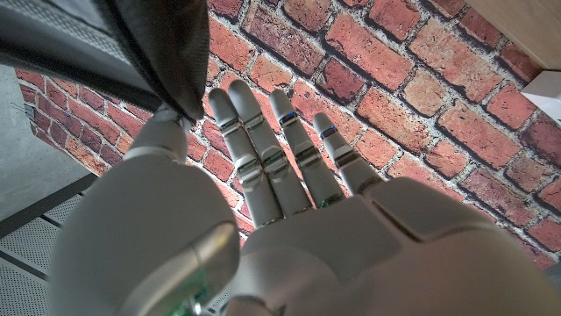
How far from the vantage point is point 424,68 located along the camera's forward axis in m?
0.388

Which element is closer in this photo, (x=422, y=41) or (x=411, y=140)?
(x=422, y=41)

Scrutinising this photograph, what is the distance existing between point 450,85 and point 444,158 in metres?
0.144

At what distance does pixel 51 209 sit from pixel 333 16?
5.361ft

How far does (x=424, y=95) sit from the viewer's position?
0.403 metres

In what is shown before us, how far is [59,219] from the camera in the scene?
1091 millimetres

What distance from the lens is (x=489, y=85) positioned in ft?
1.254

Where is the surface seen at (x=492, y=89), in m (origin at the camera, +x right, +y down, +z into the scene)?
(0.424, -0.133, 0.384)

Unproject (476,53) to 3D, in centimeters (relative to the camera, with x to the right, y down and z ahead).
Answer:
(37.8, -19.0, 36.9)

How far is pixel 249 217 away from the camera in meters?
0.608

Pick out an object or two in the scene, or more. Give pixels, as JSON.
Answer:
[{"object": "dark fabric", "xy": [167, 61]}]

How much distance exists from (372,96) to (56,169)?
160.3 centimetres

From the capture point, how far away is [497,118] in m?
0.398

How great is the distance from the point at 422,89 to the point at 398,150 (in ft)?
0.405

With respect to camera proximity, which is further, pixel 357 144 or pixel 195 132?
pixel 195 132

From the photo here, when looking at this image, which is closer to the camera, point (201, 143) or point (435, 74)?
point (435, 74)

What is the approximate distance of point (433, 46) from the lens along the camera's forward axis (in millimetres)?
374

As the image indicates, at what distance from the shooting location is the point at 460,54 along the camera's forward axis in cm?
37.3
